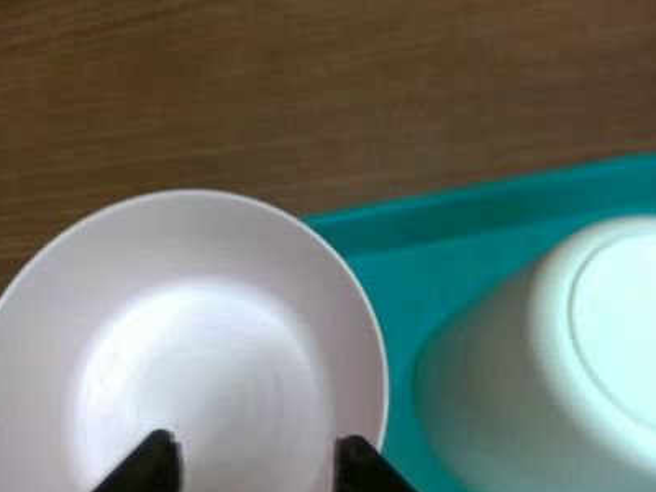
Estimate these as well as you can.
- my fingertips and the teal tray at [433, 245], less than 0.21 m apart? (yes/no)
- Yes
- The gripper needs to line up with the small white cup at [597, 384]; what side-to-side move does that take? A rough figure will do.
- 0.07 m right, more or less.
